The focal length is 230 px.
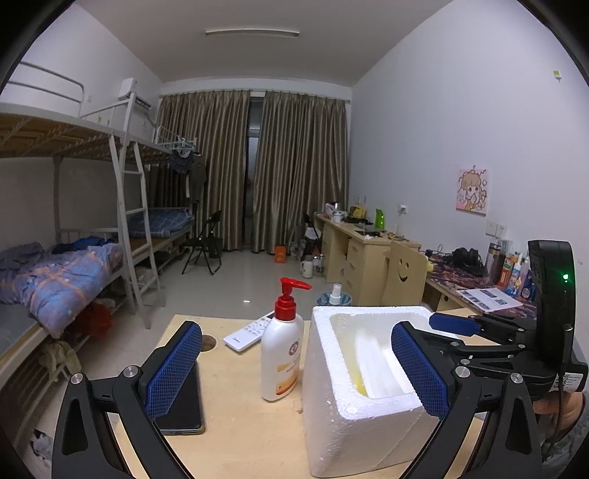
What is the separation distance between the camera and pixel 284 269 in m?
3.033

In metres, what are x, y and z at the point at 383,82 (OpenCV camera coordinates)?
(1.131, -2.247, 2.129)

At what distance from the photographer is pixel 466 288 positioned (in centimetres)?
80.1

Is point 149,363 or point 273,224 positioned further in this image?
point 273,224

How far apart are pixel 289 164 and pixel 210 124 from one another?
1480 millimetres

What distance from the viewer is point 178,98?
277.7 cm

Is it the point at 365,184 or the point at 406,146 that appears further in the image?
the point at 365,184

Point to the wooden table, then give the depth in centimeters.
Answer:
(235, 435), 22.8 centimeters

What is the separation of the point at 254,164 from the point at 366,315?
11.568 ft

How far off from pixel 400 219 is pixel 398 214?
6.7 cm

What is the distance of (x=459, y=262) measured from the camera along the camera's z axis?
110.4 centimetres

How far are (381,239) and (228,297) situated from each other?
1.511 metres

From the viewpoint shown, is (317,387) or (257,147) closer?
(317,387)

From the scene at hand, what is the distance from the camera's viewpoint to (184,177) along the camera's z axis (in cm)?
288.2

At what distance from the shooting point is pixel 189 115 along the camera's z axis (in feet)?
9.522

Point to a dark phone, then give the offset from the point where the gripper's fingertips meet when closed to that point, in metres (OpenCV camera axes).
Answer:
(180,402), offset (-0.172, 0.181, 0.122)

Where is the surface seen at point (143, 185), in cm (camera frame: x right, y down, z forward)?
(-123.9, -57.3, 147.8)

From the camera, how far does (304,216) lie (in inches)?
124.61

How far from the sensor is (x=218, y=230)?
349.9 centimetres
